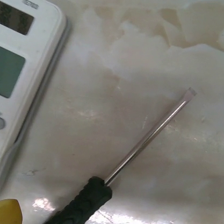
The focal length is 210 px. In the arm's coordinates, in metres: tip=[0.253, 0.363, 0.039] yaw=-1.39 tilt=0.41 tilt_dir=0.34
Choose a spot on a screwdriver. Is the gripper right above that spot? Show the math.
Screwdriver: at (67, 216)
Spot straight below the gripper: (127, 188)
Gap right in the picture ≈ -0.033 m
Gap up in the picture ≈ -0.012 m
Picture right, in the arm's axes = (cos(yaw), sin(yaw)) = (cos(-1.39), sin(-1.39)) = (0.180, -0.984)
Picture up, in the arm's axes = (-sin(yaw), cos(yaw)) = (0.984, 0.180)
Move = gap right × picture right + gap up × picture up = -0.033 × (0.180, -0.984) + (-0.012) × (0.984, 0.180) = (-0.018, 0.030) m
New position = tip + move = (0.253, 0.363) + (-0.018, 0.030) = (0.235, 0.393) m
Length of the move = √((-0.018)² + 0.030²) = 0.035 m
Lined up (within 0.02 m)? 0.035 ≥ 0.02, so no
